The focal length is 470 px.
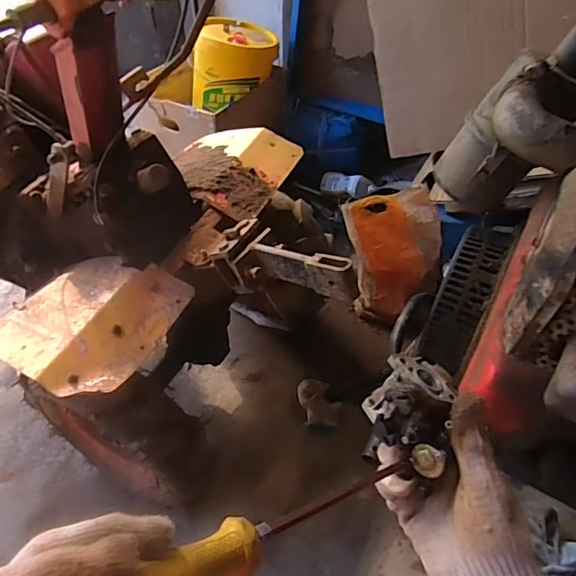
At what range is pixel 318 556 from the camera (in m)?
0.925

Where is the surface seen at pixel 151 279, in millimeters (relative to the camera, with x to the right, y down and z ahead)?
(-221, -14, 741)

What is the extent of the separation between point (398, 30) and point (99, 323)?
1.130 m

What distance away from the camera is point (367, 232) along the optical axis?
3.957 ft

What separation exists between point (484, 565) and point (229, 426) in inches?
31.98

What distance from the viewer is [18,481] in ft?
3.123

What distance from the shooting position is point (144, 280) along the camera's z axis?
0.740 m

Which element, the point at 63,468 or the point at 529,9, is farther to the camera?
the point at 529,9

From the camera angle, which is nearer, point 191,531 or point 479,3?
point 191,531

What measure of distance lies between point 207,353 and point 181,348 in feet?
0.190

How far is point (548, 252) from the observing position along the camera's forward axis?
327 mm

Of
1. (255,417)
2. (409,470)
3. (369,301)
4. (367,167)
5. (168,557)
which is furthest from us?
(367,167)

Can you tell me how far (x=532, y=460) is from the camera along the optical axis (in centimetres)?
59.9

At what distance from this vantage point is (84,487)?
0.957 meters

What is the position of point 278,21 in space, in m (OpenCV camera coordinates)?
(-0.035, -0.967, 1.671)

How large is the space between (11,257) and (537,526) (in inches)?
47.36

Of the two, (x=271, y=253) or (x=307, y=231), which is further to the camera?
(x=307, y=231)

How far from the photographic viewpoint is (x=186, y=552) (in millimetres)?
233

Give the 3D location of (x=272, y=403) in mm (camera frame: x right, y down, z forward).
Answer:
(-38, 277, 1129)

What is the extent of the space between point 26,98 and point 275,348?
79.2cm

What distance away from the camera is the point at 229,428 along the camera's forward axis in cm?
108.0

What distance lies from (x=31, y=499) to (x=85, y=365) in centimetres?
48.8

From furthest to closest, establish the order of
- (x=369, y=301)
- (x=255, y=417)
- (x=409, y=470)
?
(x=369, y=301), (x=255, y=417), (x=409, y=470)
